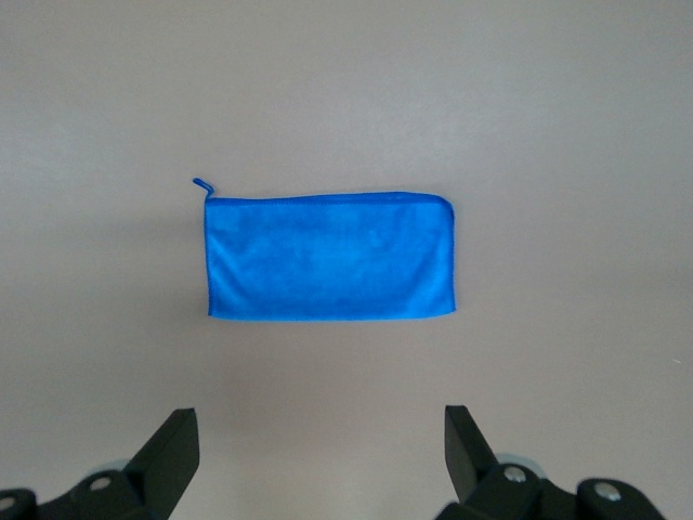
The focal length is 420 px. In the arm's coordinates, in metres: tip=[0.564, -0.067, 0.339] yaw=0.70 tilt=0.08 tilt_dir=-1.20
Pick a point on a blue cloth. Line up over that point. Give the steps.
Blue cloth: at (360, 255)
Spot straight below the gripper: (344, 256)
Offset right in the picture ≈ 0.018 m
Offset up in the picture ≈ 0.003 m
Picture right, in the arm's axes = (cos(yaw), sin(yaw)) = (cos(0.70), sin(0.70)) = (0.765, 0.644)
Picture up, in the arm's axes = (-sin(yaw), cos(yaw)) = (-0.644, 0.765)
Move = offset right × picture right + offset up × picture up = 0.018 × (0.765, 0.644) + 0.003 × (-0.644, 0.765) = (0.012, 0.014) m
New position = tip + move = (0.564, -0.067) + (0.012, 0.014) = (0.576, -0.053) m
Distance to move = √(0.012² + 0.014²) = 0.018 m
Already lined up (within 0.02 m)? 0.018 < 0.02, so yes
